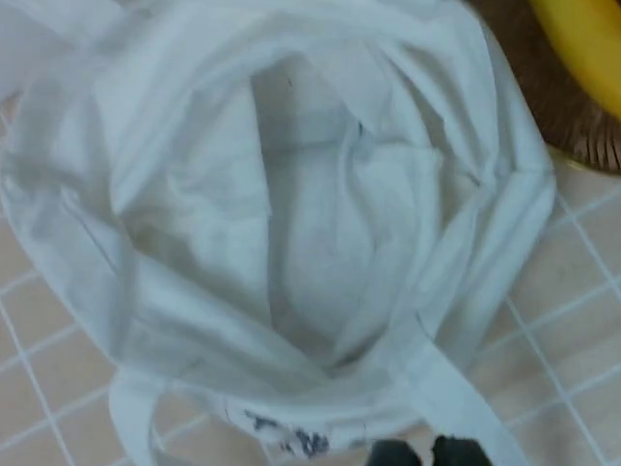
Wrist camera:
Operator: What's the depth to the spot at pixel x=78, y=285?
Robot: 14.2 inches.
Operator: What is the Euclidean distance between the spot at pixel x=86, y=194 and the spot at pixel x=391, y=38?
Robot: 5.7 inches.
Operator: Can you tell how far the spot at pixel x=553, y=224 is from the camera?
Robot: 16.4 inches.
Operator: which is deeper the spot at pixel x=391, y=38 or the spot at pixel x=344, y=209
Robot: The spot at pixel x=344, y=209.
Operator: Along the viewing direction, how far away is the spot at pixel x=356, y=456?
Robot: 16.4 inches.
Operator: Looking at this photo, what's the depth of the spot at pixel x=86, y=194?
Robot: 14.9 inches.
Operator: How far do you reckon the spot at pixel x=78, y=285 is from the spot at pixel x=356, y=456?
Robot: 6.1 inches.
